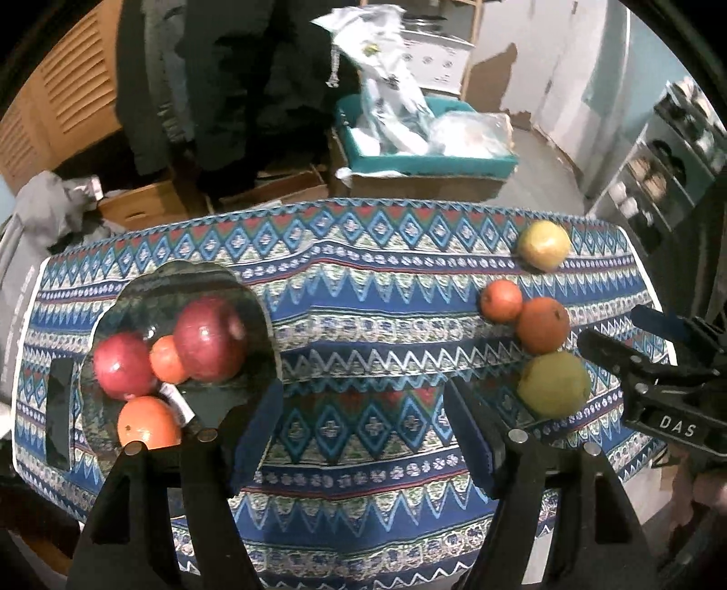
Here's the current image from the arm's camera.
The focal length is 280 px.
### i need the depth for the bigger orange at x=148, y=422
Answer in cm.
16.6

### the teal crate at x=427, y=159 vs the patterned blue cloth at x=364, y=282, which is further away
teal crate

### I'd like the distance from the camera to the point at x=333, y=189. Answer in cm.
63.1

### Judging from the image, how far is the teal crate at x=427, y=159 from the patterned blue cloth at x=364, y=282 (cm)?
30.3

### Compute the depth of the point at x=419, y=253 in camera coordinates. Answer in cm.
30.3

